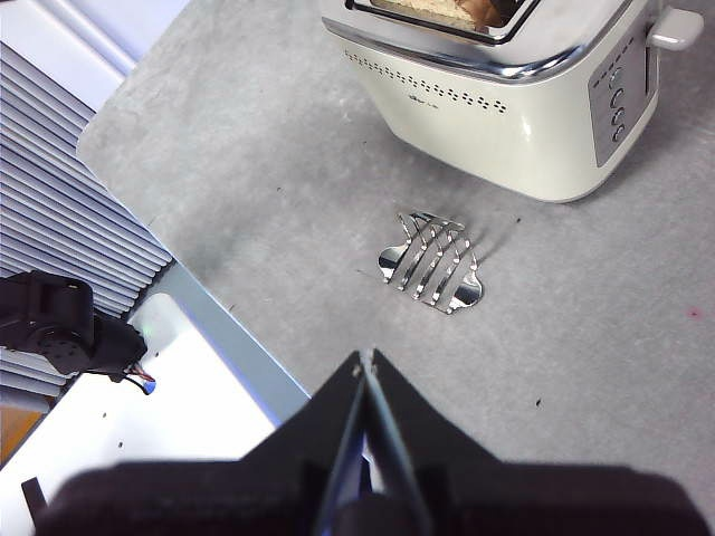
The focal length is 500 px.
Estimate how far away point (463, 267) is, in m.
0.475
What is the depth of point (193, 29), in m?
0.856
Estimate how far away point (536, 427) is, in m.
0.395
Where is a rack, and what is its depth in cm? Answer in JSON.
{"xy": [430, 260], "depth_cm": 49.3}
